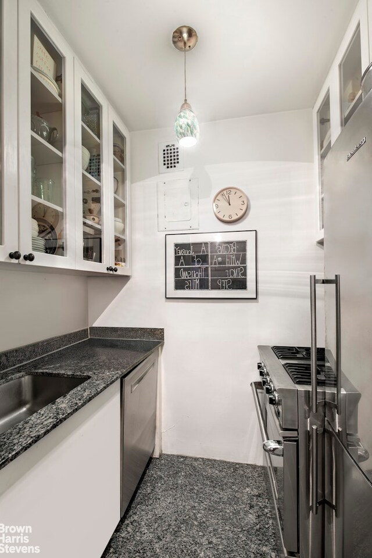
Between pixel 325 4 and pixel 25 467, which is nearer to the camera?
pixel 25 467

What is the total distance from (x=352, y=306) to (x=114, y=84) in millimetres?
1825

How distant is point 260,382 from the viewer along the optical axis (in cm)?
169

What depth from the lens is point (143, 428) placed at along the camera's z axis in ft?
5.41

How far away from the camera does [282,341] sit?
1.86 meters

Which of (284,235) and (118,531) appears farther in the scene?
(284,235)

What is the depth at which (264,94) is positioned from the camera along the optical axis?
1714 mm

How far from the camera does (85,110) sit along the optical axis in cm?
148

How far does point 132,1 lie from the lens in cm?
112

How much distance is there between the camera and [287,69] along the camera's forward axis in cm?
150

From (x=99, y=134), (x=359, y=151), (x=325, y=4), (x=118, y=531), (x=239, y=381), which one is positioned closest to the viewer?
(x=359, y=151)

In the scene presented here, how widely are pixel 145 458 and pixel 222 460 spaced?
585 mm

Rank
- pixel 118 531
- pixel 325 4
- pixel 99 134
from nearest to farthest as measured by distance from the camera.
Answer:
1. pixel 325 4
2. pixel 118 531
3. pixel 99 134

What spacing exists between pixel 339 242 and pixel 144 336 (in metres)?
1.59

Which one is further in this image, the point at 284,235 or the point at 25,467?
the point at 284,235

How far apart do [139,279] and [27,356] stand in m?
0.93

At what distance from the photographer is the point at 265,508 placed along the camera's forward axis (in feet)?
4.90

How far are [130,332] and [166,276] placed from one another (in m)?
0.55

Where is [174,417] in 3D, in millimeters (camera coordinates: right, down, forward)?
(-88, 1075, 2006)

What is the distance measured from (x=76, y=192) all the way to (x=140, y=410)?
132 cm

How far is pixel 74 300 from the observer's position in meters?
1.99

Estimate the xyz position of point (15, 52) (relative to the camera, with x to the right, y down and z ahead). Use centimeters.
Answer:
(-65, -86, 98)

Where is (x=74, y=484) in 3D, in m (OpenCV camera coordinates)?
(-0.41, 0.76, 0.96)
